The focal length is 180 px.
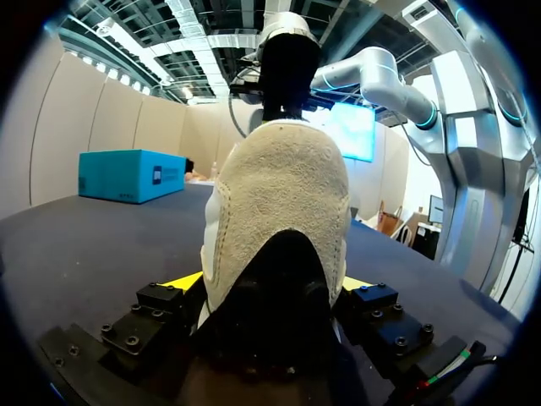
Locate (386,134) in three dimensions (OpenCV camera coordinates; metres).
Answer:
(1.736, -1.066, 2.060)

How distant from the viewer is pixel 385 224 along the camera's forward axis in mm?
1465

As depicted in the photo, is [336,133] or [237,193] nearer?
[237,193]

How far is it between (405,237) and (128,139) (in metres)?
4.18

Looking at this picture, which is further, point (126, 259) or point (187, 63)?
point (187, 63)

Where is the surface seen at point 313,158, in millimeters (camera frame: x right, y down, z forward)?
(21, -23, 80)

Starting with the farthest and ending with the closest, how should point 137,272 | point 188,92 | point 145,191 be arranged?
point 188,92 > point 145,191 > point 137,272

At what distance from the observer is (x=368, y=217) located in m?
2.23

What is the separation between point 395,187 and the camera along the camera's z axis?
2.25 meters

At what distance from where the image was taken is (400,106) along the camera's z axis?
357 mm

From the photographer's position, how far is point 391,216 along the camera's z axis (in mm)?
1459

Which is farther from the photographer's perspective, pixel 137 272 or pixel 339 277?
pixel 137 272

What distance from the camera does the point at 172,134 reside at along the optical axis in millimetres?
2293

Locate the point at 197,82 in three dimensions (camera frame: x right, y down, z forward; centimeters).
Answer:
(-218.8, -382.2, 417.7)

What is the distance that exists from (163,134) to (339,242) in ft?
9.36

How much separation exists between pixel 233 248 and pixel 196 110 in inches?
116.56

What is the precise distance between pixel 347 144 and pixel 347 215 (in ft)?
6.54

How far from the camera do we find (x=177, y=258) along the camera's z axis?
7.16 inches

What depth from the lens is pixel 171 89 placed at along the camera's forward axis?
13.752ft

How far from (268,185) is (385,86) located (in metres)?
0.50

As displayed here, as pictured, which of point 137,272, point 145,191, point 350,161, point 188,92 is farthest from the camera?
point 188,92

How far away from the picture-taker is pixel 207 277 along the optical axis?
0.08 m

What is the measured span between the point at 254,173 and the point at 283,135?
0.075 feet
